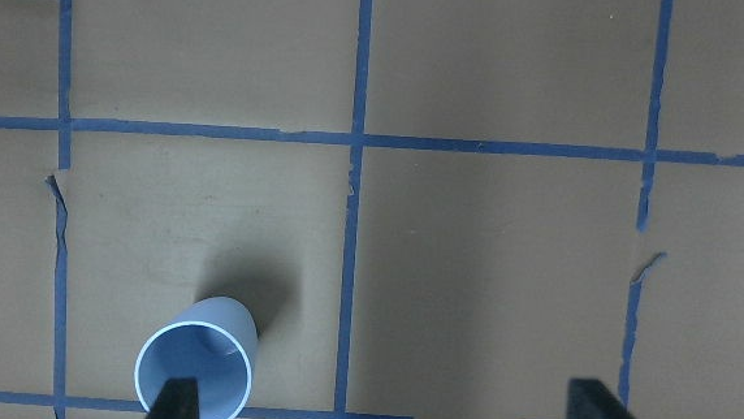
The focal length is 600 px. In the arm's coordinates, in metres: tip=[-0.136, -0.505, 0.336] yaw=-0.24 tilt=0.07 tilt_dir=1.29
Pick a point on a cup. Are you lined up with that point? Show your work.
Cup: pixel (207, 344)
Where the gripper would land: (348, 226)
Offset right in the picture ≈ -0.121 m
Offset up in the picture ≈ -0.098 m
Picture right, in the arm's axes = (cos(yaw), sin(yaw)) = (cos(-0.24), sin(-0.24)) = (0.971, -0.238)
Picture up, in the arm's axes = (-sin(yaw), cos(yaw)) = (0.238, 0.971)
Move = offset right × picture right + offset up × picture up = -0.121 × (0.971, -0.238) + (-0.098) × (0.238, 0.971) = (-0.141, -0.066) m
Target = tip + move = (-0.136, -0.505) + (-0.141, -0.066) = (-0.277, -0.571) m
Distance to move = √((-0.141)² + (-0.066)²) = 0.156 m
Lined up (within 0.02 m)? 0.156 ≥ 0.02, so no
